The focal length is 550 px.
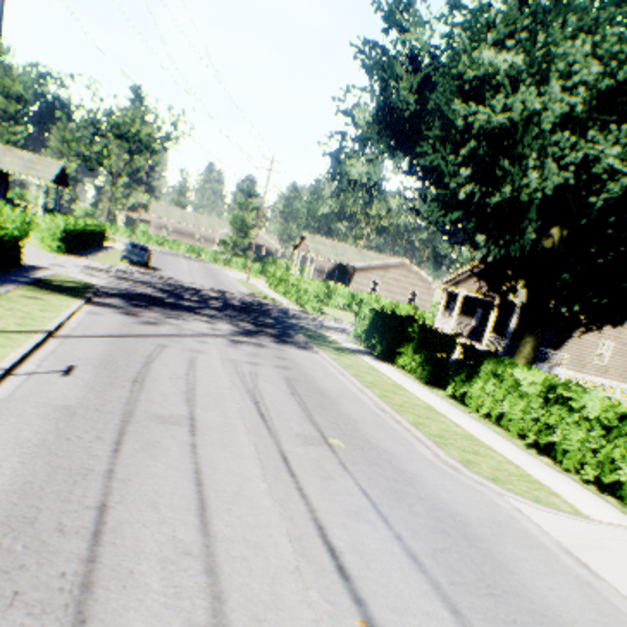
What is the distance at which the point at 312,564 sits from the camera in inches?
243

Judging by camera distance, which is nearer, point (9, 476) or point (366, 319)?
point (9, 476)

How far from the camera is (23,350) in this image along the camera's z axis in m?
12.5

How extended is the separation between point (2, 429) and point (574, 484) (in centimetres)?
1128

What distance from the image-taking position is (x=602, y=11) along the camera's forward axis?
563 inches

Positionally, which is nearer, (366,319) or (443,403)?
(443,403)

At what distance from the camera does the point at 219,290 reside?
136 feet

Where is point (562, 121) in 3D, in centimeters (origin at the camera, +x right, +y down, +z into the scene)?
(622, -463, 1410)

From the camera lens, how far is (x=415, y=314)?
55.0 meters

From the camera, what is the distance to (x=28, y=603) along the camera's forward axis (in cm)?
462

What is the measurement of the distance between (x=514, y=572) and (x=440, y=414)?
9.18m

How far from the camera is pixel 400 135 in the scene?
18.6 meters

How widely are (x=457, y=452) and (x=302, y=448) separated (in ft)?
13.5

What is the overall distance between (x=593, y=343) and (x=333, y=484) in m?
32.1

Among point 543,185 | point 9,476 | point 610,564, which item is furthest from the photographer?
point 543,185

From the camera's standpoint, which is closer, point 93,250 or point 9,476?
point 9,476

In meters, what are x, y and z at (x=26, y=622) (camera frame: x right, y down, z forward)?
(-2.34, 2.55, 4.40)

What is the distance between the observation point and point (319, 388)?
16219 mm

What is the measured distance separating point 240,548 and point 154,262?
4923 cm

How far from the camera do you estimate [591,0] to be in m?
14.5

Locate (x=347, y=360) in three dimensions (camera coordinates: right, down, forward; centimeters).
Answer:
(143, 203, 2214)

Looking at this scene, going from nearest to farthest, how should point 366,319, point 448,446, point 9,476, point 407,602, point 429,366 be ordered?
point 407,602, point 9,476, point 448,446, point 429,366, point 366,319

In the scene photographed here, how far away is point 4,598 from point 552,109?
1450 centimetres
